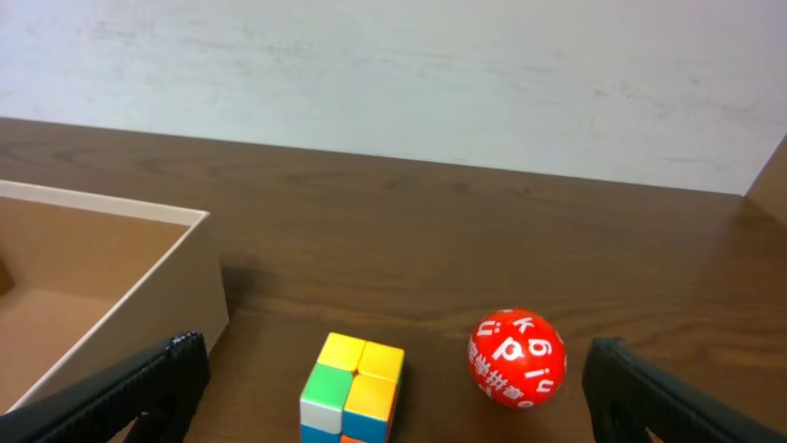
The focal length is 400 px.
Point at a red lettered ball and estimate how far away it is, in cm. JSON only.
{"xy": [518, 361], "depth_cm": 24.1}
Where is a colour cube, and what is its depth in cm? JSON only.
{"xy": [351, 391], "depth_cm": 21.6}
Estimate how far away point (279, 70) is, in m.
0.56
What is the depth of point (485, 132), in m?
0.59
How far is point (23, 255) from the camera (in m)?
0.30
